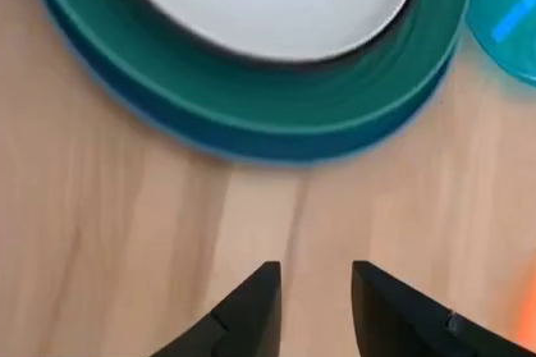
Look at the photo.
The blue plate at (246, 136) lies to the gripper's left.
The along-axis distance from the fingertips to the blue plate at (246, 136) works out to 0.120 m.
